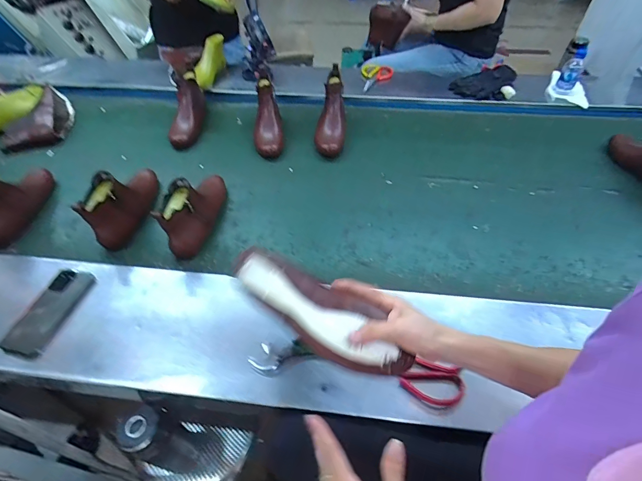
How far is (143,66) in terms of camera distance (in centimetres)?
135.9

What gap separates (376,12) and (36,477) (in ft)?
5.245

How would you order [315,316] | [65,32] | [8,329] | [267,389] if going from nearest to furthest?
[315,316] < [267,389] < [8,329] < [65,32]

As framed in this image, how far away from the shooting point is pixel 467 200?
0.870 metres

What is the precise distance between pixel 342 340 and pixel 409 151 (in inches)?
28.83

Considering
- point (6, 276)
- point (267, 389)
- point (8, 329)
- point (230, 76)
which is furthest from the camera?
point (230, 76)

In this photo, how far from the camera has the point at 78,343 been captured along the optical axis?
1.989 ft

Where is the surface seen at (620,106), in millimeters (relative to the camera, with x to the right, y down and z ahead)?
(933, -416, 1080)

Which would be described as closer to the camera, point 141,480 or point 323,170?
point 141,480

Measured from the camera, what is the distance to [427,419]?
528 mm

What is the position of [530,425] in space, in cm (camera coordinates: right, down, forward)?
(15.0, 13.3, 24.9)

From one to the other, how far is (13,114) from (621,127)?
183.4cm

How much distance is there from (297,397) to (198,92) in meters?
0.963

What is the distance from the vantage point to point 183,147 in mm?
1030

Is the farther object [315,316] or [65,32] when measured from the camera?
[65,32]

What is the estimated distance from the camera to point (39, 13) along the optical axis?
4.900 feet

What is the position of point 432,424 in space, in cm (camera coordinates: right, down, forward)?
(16.8, 27.7, 52.3)

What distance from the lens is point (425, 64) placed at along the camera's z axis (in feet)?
4.126

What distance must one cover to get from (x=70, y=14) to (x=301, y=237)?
156.6 centimetres

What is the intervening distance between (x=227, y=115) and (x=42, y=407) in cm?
115.1

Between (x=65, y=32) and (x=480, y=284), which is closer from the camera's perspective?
(x=480, y=284)

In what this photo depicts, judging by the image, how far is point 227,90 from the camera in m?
1.194

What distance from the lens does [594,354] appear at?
0.240 m
